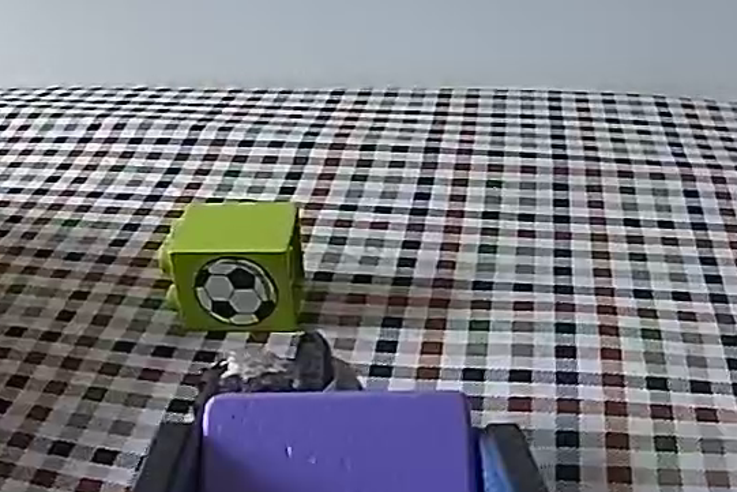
Someone directly behind the camera, looking where it looks, wants to face the green block at <228, 259>. Should they turn right or left?
=> Left
Is the strip of image to the left of the green block at <228, 259> wider than the strip to its right?
=> No
